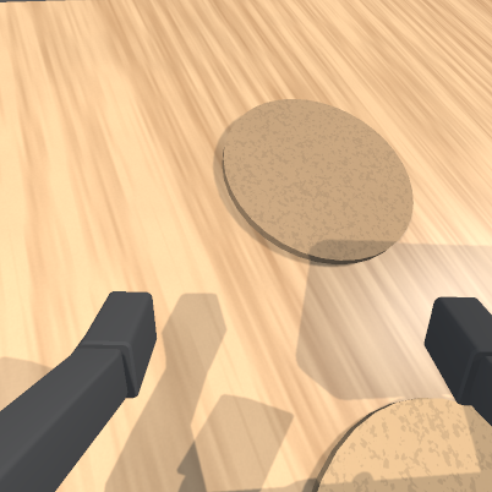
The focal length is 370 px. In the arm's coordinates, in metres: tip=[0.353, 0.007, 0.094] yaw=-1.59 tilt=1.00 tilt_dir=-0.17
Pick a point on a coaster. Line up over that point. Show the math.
Coaster: at (317, 181)
Where the gripper would land if it went straight down: (259, 347)
Error right in the picture ≈ 0.025 m
Error up in the picture ≈ 0.067 m
Picture right, in the arm's axes = (cos(yaw), sin(yaw)) = (cos(-1.59), sin(-1.59)) = (-0.019, -1.000)
Picture up, in the arm's axes = (-sin(yaw), cos(yaw)) = (1.000, -0.019)
Move = error right × picture right + error up × picture up = 0.025 × (-0.019, -1.000) + 0.067 × (1.000, -0.019) = (0.067, -0.026) m
New position = tip + move = (0.353, 0.007) + (0.067, -0.026) = (0.420, -0.019) m
Distance to move = √(0.067² + (-0.026)²) = 0.072 m
Lined up before moving (within 0.02 m)? 0.072 ≥ 0.02, so no
